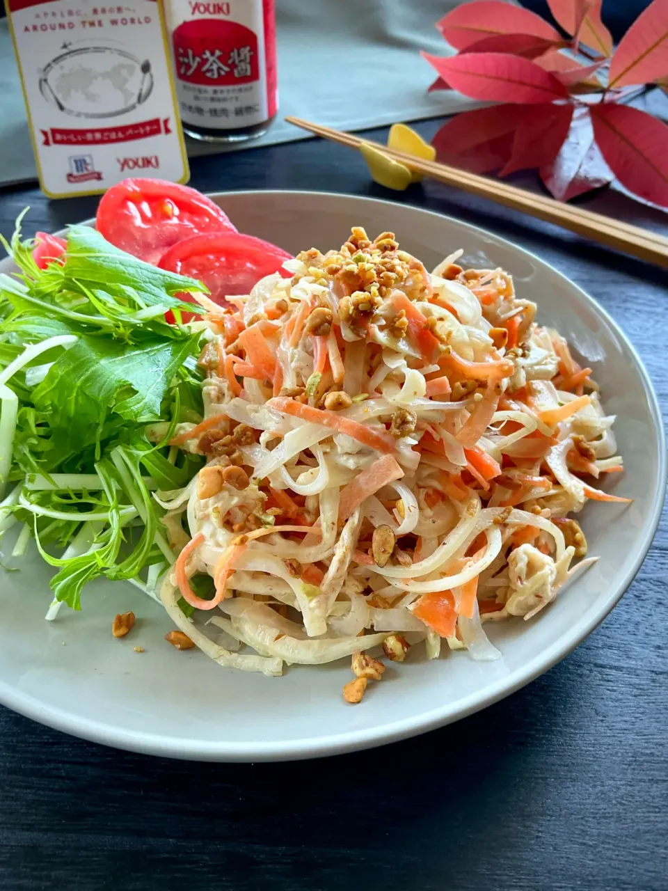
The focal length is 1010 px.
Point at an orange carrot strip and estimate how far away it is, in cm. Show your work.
Location: (334, 423)
Edge pixels: (271, 399), (394, 445)
Apparent size = √((394 - 271)² + (445 - 399)²) = 131 px
True size ≈ 4.2 cm
Depth = focal length × true size / apparent size = 1010 × 4.2 / 131 = 32.4 cm
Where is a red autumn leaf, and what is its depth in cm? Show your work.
Location: (499, 78)
Edge pixels: (422, 54), (566, 92)
Apparent size = √((566 - 422)² + (92 - 54)²) = 149 px
True size ≈ 8.2 cm
Depth = focal length × true size / apparent size = 1010 × 8.2 / 149 = 55.6 cm
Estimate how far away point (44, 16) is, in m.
0.468
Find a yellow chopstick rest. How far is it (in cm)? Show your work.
Location: (410, 145)
Edge pixels: (392, 124), (422, 178)
Apparent size = √((422 - 392)² + (178 - 124)²) = 62 px
True size ≈ 3.3 cm
Depth = focal length × true size / apparent size = 1010 × 3.3 / 62 = 53.8 cm
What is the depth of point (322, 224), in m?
0.459
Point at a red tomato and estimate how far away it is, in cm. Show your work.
Location: (156, 216)
Edge pixels: (95, 218), (225, 215)
Apparent size = √((225 - 95)² + (218 - 215)²) = 130 px
True size ≈ 5.4 cm
Depth = focal length × true size / apparent size = 1010 × 5.4 / 130 = 42.0 cm
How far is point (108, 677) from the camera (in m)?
0.311
